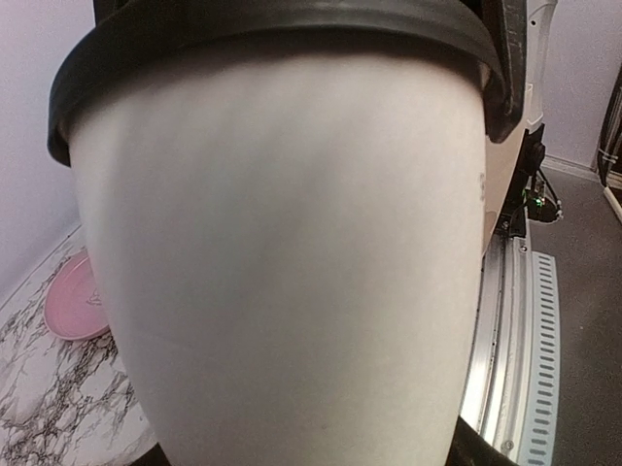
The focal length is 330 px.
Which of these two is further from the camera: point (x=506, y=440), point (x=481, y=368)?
point (x=481, y=368)

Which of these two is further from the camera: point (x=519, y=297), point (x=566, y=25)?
point (x=566, y=25)

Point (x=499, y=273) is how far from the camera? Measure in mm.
383

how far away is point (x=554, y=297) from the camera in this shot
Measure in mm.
341

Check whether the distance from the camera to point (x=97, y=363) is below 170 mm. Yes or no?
no

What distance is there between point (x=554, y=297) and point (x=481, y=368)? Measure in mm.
152

